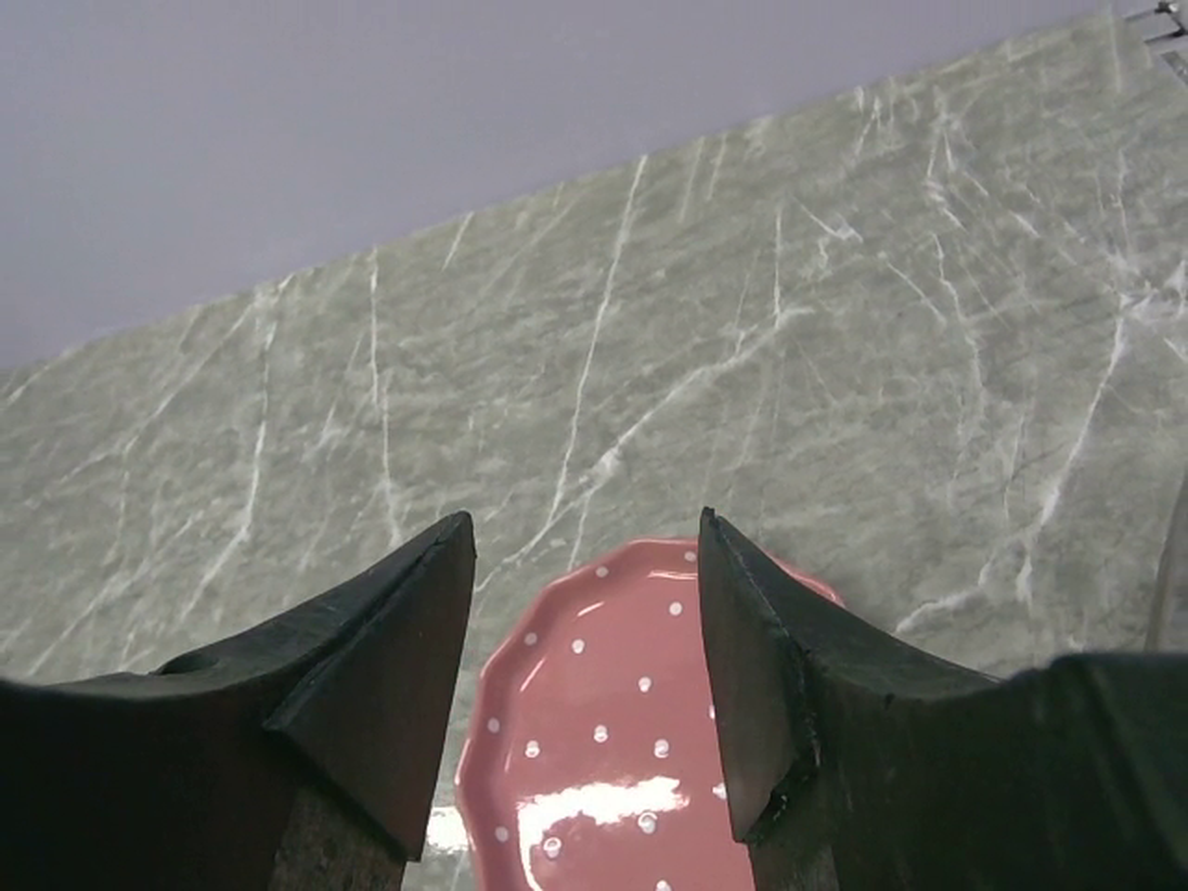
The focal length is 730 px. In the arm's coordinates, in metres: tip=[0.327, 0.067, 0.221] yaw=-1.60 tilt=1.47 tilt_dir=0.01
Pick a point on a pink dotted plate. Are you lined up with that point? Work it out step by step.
Pink dotted plate: at (591, 789)
Going straight down, the gripper lands at: (774, 743)
Offset right in the picture ≈ -0.081 m
Offset up in the picture ≈ -0.016 m
Picture right, in the arm's axes = (cos(yaw), sin(yaw)) = (cos(-1.60), sin(-1.60)) = (-0.029, -1.000)
Picture up, in the arm's axes = (-sin(yaw), cos(yaw)) = (1.000, -0.029)
Move = offset right × picture right + offset up × picture up = -0.081 × (-0.029, -1.000) + (-0.016) × (1.000, -0.029) = (-0.014, 0.081) m
Target = tip + move = (0.327, 0.067) + (-0.014, 0.081) = (0.313, 0.148) m
Length of the move = √((-0.014)² + 0.081²) = 0.082 m
Lined up (within 0.02 m)? 0.082 ≥ 0.02, so no
